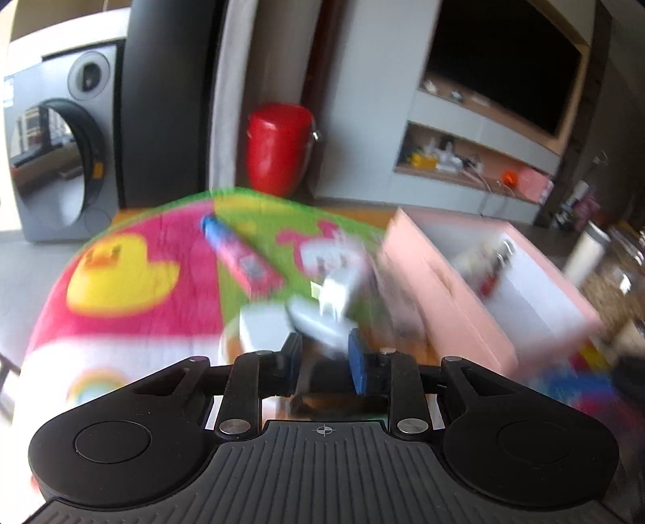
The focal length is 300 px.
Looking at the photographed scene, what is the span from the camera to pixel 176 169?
1.009 metres

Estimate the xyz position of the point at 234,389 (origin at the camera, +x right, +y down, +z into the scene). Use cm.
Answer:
(-2.5, 3.4, 7.6)

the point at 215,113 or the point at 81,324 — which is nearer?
the point at 81,324

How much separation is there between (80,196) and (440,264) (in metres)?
1.151

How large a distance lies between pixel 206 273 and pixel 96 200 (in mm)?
1070

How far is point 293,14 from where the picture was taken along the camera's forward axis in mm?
964

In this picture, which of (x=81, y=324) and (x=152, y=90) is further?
(x=152, y=90)

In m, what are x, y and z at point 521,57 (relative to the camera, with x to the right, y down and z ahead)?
(1.488, -1.562, 1.474)

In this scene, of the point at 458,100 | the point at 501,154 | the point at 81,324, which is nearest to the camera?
the point at 81,324

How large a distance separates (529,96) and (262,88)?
2064mm

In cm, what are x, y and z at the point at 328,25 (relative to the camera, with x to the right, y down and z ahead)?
(3.1, -138.2, 133.0)

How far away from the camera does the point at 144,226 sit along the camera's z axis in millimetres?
300

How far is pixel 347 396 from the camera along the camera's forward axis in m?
0.179

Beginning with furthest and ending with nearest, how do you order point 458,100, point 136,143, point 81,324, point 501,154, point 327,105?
point 501,154
point 458,100
point 327,105
point 136,143
point 81,324

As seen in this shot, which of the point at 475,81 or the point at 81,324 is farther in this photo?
the point at 475,81

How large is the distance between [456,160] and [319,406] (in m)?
2.365

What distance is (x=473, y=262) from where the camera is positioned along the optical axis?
0.348 metres

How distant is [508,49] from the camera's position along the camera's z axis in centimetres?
142.6

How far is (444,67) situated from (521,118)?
0.928 metres

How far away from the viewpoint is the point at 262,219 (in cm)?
36.2

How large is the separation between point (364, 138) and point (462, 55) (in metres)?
0.940

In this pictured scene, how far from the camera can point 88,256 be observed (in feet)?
0.817

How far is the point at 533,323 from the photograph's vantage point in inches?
11.96
